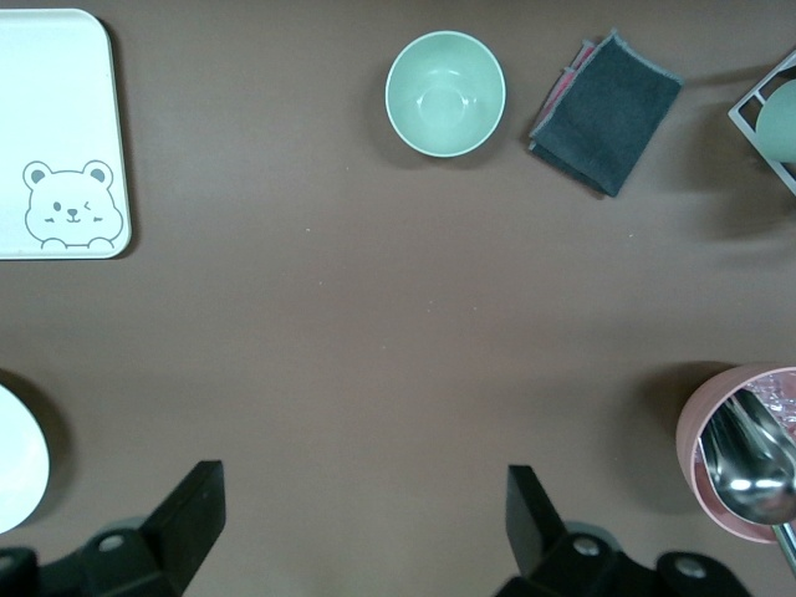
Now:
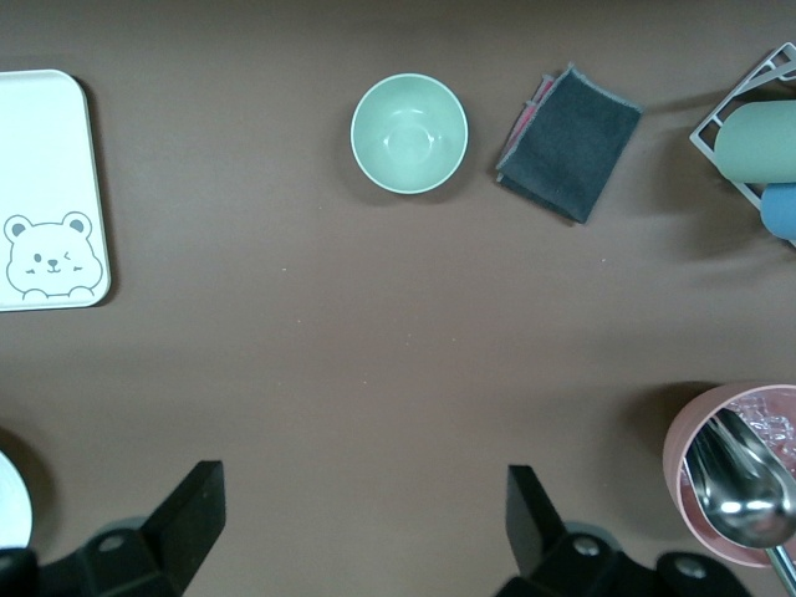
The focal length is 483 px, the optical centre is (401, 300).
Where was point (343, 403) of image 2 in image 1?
[362, 367]
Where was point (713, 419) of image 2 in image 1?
[729, 399]
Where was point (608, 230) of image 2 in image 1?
[638, 205]
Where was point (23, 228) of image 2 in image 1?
[42, 175]
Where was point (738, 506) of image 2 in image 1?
[748, 484]
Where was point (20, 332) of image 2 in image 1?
[38, 281]
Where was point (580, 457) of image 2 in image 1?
[593, 430]
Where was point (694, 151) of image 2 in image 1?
[732, 127]
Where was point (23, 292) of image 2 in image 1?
[41, 241]
